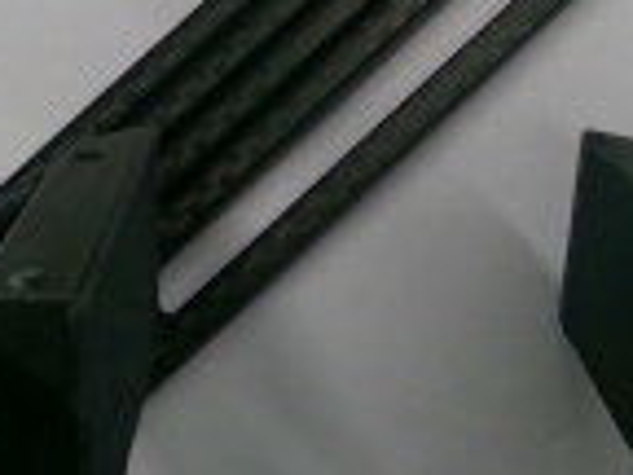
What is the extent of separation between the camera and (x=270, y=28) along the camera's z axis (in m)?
0.12

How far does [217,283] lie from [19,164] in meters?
0.03

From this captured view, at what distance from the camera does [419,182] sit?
11.9 cm

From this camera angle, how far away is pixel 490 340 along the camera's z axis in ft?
0.37

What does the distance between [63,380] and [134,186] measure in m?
0.02

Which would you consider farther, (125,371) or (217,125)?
(217,125)

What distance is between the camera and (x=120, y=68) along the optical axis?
122mm

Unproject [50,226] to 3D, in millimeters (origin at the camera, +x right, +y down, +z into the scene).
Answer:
(-21, -1, 76)

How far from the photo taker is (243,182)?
116 mm

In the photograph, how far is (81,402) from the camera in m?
0.07

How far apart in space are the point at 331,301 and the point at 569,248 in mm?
28

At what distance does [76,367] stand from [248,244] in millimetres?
49

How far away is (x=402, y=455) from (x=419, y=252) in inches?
0.92

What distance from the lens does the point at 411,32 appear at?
0.404 feet

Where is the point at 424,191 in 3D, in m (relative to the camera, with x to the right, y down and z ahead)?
(0.013, -0.006, 0.119)

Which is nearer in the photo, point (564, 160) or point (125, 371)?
point (125, 371)

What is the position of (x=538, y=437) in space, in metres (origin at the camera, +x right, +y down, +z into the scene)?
(0.024, 0.022, 0.111)

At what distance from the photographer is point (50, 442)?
0.228 ft

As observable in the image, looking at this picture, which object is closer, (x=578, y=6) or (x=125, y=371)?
(x=125, y=371)

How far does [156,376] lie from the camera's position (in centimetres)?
11.1

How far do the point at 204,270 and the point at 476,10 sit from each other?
0.05 metres
